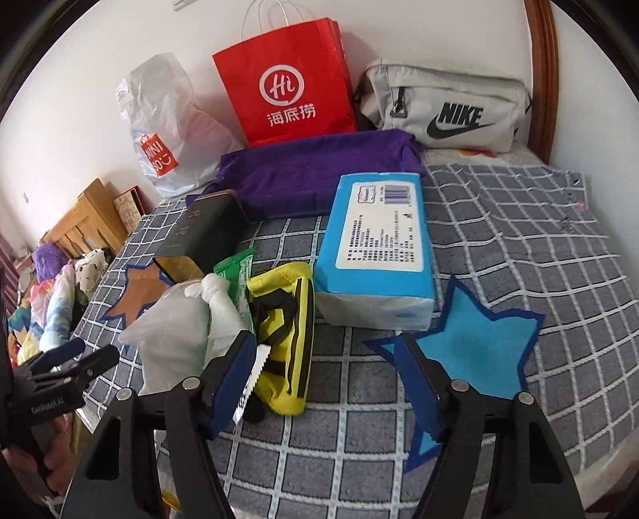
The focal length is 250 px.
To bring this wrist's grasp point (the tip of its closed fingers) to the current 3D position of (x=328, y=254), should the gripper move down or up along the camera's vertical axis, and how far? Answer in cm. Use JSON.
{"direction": "up", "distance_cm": 5.0}

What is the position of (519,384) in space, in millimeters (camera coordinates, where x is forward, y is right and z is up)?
(132, 153, -89)

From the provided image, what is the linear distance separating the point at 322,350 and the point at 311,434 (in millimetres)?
70

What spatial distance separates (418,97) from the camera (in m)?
0.33

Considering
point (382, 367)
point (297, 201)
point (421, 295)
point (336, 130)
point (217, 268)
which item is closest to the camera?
point (421, 295)

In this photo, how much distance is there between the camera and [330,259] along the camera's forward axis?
187 millimetres

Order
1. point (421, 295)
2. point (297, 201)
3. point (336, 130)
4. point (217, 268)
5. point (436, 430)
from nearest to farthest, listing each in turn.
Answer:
1. point (436, 430)
2. point (421, 295)
3. point (217, 268)
4. point (297, 201)
5. point (336, 130)

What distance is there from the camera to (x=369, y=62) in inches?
14.92

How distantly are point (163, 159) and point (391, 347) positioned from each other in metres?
0.53

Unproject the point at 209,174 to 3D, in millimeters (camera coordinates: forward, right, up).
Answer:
(449, -242, 204)

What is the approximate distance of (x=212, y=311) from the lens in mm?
189

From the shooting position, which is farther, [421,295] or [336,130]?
[336,130]

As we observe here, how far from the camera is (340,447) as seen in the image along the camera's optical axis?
0.477ft

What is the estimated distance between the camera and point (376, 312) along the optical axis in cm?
17.9

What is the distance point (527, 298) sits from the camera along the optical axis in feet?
0.55

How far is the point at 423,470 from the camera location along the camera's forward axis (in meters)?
0.12

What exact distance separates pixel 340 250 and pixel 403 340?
0.336ft

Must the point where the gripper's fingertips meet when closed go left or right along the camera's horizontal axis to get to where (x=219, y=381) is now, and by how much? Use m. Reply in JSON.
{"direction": "left", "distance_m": 0.038}

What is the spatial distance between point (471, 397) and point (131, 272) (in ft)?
1.59

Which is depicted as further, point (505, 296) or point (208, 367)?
point (505, 296)

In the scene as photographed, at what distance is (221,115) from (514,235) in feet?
2.13

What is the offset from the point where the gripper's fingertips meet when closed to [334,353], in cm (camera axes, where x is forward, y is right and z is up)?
(6.4, 0.6, -3.1)

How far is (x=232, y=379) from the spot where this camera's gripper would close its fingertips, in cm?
6.0

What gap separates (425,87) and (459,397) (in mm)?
460

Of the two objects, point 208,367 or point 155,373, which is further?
point 155,373

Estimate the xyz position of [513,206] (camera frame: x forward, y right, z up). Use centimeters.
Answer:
(26.0, 26.4, 9.1)

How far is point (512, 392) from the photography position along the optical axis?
0.13 metres
